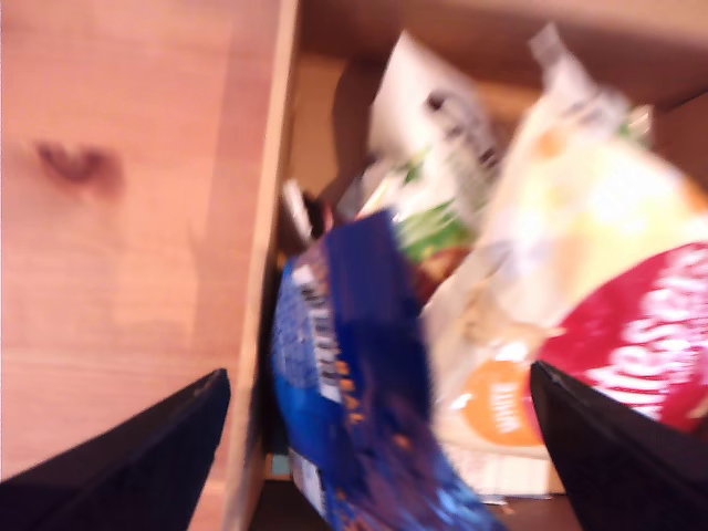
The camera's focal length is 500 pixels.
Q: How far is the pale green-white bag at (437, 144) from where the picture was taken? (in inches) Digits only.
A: 7.2
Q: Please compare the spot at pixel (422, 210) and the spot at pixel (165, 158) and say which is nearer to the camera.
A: spot at pixel (422, 210)
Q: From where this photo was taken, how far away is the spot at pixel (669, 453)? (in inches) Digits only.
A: 3.3
